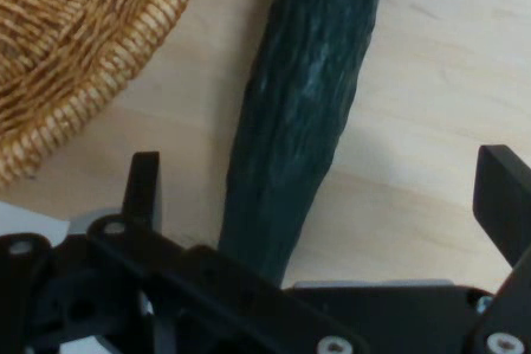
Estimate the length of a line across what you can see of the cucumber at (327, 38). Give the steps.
Real size ≈ 3.3 cm
Opposite edges: (267, 23), (367, 49)
Apparent size = √((367 − 267)² + (49 − 23)²) = 103 px
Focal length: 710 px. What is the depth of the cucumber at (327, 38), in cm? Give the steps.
Depth = focal length × real size / apparent size = 710 × 3.3 / 103 = 22.7 cm
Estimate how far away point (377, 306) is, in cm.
11.2
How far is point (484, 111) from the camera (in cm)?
26.1
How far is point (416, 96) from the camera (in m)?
0.264
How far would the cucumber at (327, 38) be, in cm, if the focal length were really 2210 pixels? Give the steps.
Depth = focal length × real size / apparent size = 2210 × 3.3 / 103 = 70.8 cm
